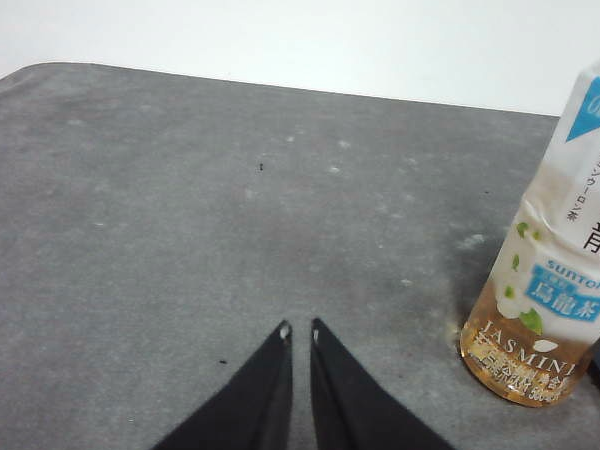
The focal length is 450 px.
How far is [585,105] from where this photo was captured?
0.17 meters

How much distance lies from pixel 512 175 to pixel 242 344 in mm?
391

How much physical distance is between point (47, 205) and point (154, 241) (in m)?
0.10

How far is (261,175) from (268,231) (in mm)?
96

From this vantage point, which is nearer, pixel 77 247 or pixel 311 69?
pixel 77 247

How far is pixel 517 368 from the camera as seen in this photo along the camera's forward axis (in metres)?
0.24

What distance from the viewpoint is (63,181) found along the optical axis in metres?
0.40

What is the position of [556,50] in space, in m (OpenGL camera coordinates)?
(0.378, 0.258, -0.671)

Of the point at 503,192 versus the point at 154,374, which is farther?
the point at 503,192

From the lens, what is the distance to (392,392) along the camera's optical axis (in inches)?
9.88

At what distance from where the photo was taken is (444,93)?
0.70m

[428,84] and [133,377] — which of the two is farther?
[428,84]

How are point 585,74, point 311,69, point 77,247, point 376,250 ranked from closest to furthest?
point 585,74 < point 77,247 < point 376,250 < point 311,69

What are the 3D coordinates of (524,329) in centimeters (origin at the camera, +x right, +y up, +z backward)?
(10.9, -5.1, -22.2)

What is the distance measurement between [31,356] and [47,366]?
0.49 inches

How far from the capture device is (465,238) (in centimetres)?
39.2

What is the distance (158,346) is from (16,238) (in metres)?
0.15

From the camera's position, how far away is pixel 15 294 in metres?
0.28

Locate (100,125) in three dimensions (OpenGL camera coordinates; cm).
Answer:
(-21.9, 11.0, -50.3)

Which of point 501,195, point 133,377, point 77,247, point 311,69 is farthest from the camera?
point 311,69

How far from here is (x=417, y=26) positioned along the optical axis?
0.65m

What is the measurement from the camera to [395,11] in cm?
63.8

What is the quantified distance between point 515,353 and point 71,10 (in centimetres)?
68.7
